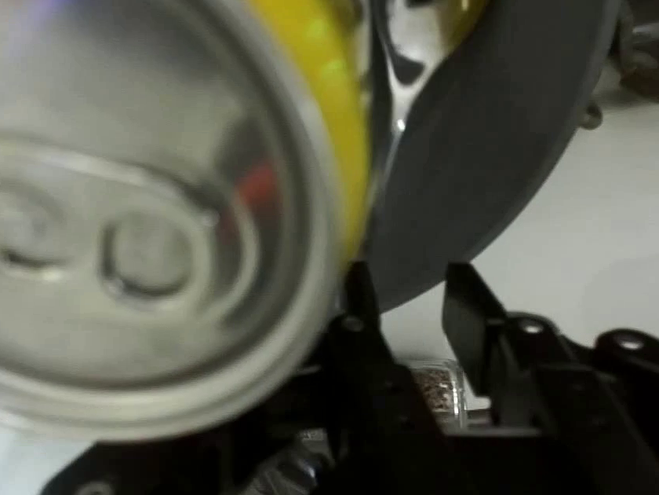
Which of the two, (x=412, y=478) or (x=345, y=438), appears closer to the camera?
(x=412, y=478)

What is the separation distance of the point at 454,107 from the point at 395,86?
0.019 meters

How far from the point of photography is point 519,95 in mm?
156

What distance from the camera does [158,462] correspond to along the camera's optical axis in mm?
82

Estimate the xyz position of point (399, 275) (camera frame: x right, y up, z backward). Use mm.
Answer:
(22, -9, -183)

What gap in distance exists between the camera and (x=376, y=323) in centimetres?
13.2

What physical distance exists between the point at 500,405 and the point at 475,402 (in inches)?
7.84

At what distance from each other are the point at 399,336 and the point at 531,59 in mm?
175

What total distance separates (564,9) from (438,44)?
0.037 m

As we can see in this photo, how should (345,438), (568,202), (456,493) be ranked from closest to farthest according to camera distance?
(456,493) → (345,438) → (568,202)

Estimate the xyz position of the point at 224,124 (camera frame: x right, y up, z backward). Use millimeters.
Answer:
(-8, 9, -43)

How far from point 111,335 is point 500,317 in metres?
0.104

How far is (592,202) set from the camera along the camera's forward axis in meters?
0.249

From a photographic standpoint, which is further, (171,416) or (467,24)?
(467,24)

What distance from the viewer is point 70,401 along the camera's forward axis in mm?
61

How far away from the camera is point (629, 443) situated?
0.084m

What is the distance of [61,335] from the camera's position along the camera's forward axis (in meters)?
0.055

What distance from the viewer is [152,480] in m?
0.079

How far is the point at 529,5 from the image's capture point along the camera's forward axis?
5.86 inches

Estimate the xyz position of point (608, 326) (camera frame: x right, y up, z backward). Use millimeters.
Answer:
(135, -38, -288)

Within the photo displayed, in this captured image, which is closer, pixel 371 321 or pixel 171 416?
pixel 171 416

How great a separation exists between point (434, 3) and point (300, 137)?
5.33 inches

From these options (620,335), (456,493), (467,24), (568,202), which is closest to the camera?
(456,493)
